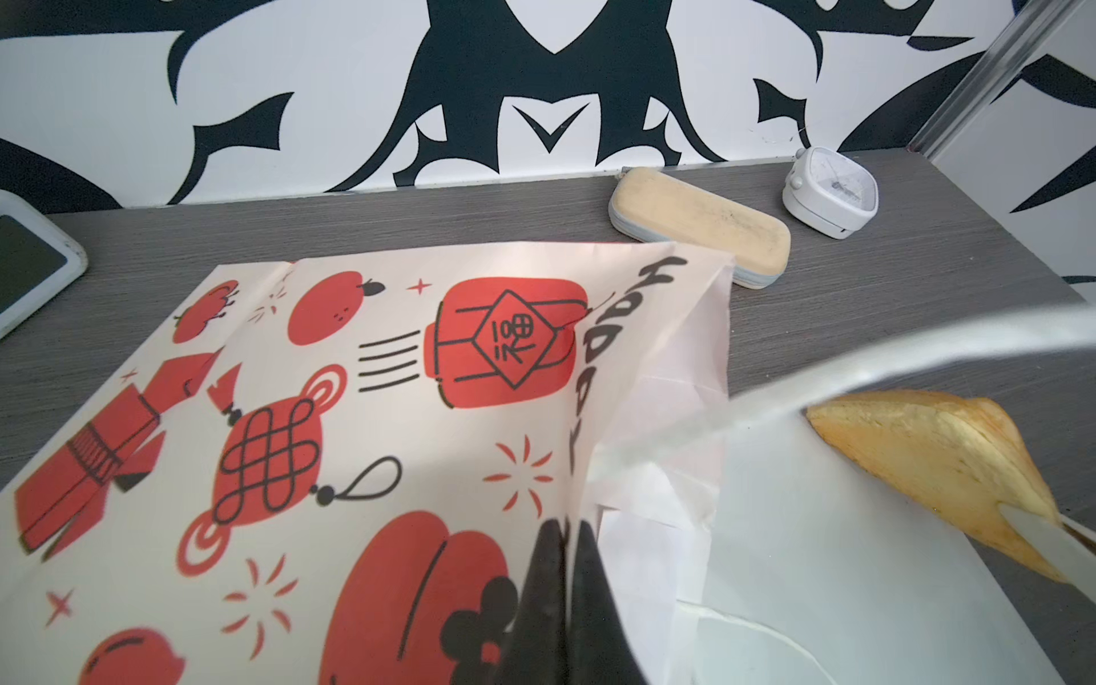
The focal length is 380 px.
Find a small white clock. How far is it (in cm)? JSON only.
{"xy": [831, 191], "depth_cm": 41.1}
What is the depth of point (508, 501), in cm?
12.9
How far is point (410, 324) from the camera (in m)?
0.176
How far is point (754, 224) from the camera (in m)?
0.362
